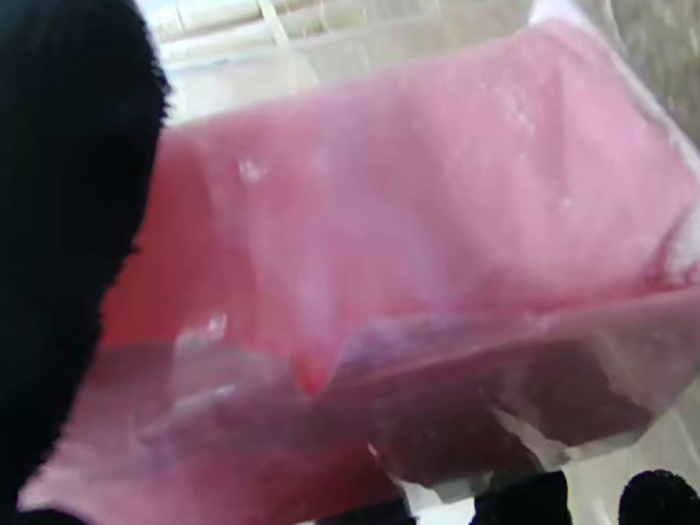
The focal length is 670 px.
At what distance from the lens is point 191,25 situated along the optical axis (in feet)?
3.004

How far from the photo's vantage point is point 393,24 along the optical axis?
278mm

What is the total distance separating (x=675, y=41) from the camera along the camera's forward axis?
116mm

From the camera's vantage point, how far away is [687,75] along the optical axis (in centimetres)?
11.6

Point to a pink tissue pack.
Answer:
[427, 277]
